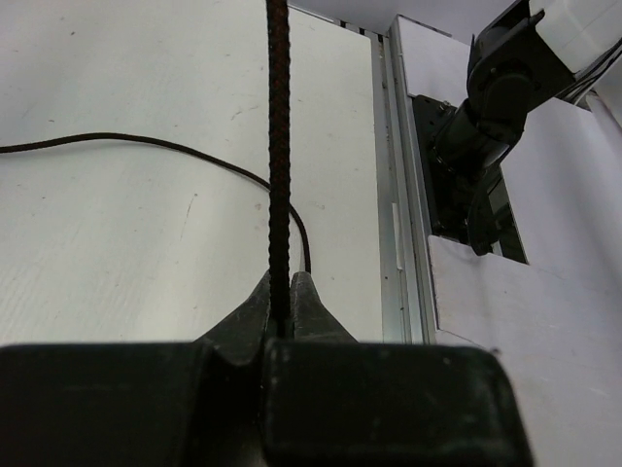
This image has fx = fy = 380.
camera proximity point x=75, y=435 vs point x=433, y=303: point x=75, y=435
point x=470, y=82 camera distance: 32cm
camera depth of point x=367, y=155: 38cm
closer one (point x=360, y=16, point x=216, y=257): point x=216, y=257
